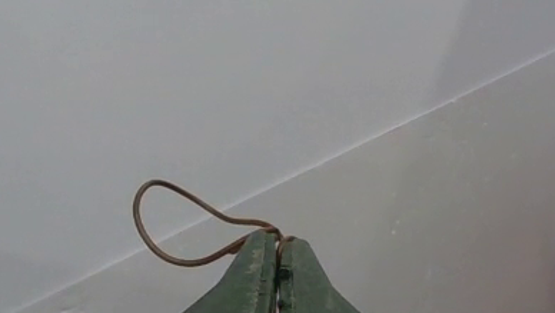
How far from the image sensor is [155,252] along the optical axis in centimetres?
68.1

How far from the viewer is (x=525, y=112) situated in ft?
2.862

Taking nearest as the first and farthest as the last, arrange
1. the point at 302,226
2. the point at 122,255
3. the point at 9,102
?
the point at 9,102, the point at 122,255, the point at 302,226

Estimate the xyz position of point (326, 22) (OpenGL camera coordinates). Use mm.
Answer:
(61, 165, -766)

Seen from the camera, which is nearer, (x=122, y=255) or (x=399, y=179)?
(x=122, y=255)

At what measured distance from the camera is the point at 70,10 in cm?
66.3

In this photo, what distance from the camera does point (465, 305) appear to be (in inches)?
33.17

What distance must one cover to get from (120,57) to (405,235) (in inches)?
16.50

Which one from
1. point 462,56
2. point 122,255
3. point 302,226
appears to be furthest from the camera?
point 462,56

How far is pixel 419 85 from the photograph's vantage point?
0.812 m

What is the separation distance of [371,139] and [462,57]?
0.583ft

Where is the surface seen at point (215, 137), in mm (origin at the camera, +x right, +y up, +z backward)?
(-71, 21, -719)

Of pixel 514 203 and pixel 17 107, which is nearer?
pixel 17 107

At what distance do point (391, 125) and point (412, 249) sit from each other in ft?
0.547

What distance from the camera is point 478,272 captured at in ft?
2.782

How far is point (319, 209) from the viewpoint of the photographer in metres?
0.765

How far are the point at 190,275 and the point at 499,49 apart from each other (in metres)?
0.518

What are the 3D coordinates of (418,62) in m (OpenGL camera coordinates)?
(0.185, 0.123, -0.812)

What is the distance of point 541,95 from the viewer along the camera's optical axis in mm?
881

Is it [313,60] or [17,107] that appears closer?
[17,107]

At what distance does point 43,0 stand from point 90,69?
8.4 cm

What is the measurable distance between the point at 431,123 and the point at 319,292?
0.746m

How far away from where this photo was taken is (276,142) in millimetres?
745
